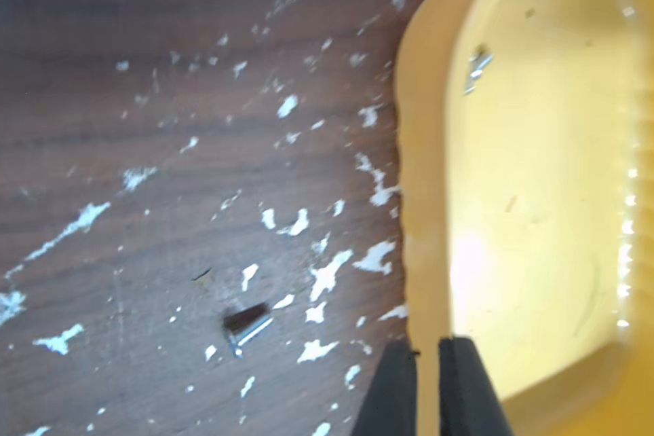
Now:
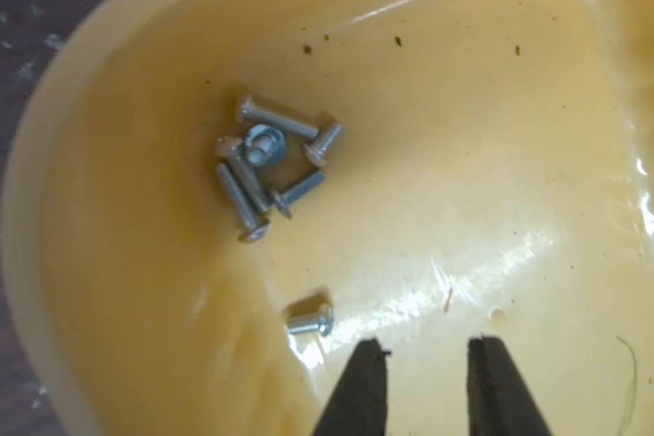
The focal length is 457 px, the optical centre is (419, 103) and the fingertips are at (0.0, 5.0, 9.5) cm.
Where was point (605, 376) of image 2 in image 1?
[577, 286]
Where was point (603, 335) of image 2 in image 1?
[584, 254]
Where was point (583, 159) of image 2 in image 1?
[603, 129]
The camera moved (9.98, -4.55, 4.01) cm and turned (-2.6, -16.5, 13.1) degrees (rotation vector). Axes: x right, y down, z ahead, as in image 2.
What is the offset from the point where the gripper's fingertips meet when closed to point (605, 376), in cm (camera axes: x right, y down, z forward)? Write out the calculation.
In image 1: (577, 286)
Lens distortion: small
Corrected for the turn = (577, 286) rotated by (2.6, 16.5, -13.1) degrees = (785, 229)
Shift in x = 785 − 605 = 180 px
Pixels from centre = 785 − 419 = 366 px
Depth = (focal length × move right − pixels from centre × move ahead) ÷ shift = (457 × 9.98 − 366 × 4.01) ÷ 180 = (4560.86 − 1467.66) ÷ 180 = 3093.2 ÷ 180 = 17.2 cm
Right of the camera ≈ 7.0 cm
Down from the camera ≈ 9.6 cm
Offset = (right, down, depth) − fingertips = (7.0, 9.6, 17.2) − (0.0, 5.0, 9.5) = (7.0, 4.6, 7.7) cm
Would the fingertips close on that exact spot? no
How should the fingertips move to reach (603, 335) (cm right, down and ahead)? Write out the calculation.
In image 1: (584, 254)
Lens distortion: small
Corrected for the turn = (584, 254) rotated by (2.6, 16.5, -13.1) degrees = (786, 192)
Shift in x = 786 − 603 = 183 px
Pixels from centre = 786 − 419 = 367 px
Depth = (focal length × move right − pixels from centre × move ahead) ÷ shift = (457 × 9.98 − 367 × 4.01) ÷ 183 = (4560.86 − 1471.67) ÷ 183 = 3089.19 ÷ 183 = 16.9 cm
Right of the camera ≈ 6.8 cm
Down from the camera ≈ 8.0 cm
Offset = (right, down, depth) − fingertips = (6.8, 8.0, 16.9) − (0.0, 5.0, 9.5) = (6.8, 3.0, 7.4) cm
Would the fingertips close on that exact spot? no
